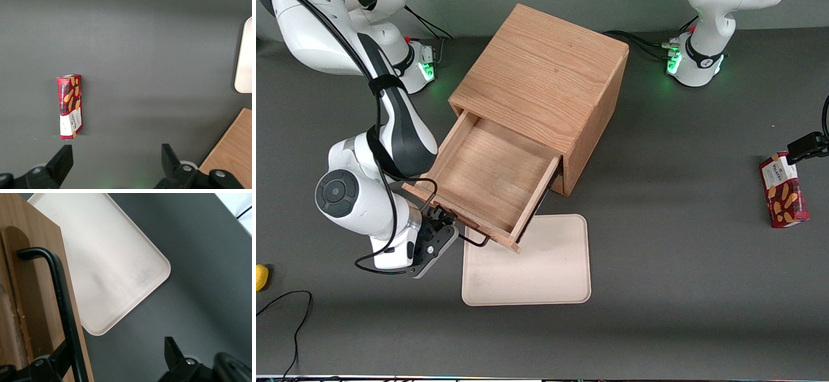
How far off is the point at (152, 200) from whoever took this picture? Measure in centimeters. Answer: 36.8 cm.
What is the true 3D distance from the point at (40, 218) to the black bar handle seen at (63, 295)? Measure in centimeters. Answer: 12.3 cm.
What's farther from the viewpoint: the black bar handle seen at (63, 295) or the point at (195, 345)? Answer: The point at (195, 345).
What depth does the camera see the point at (169, 334) at? Measure in centimeters. Answer: 38.2 cm.
Is the point at (169, 209) further away from the camera than the point at (40, 218)? True or false? Answer: True.
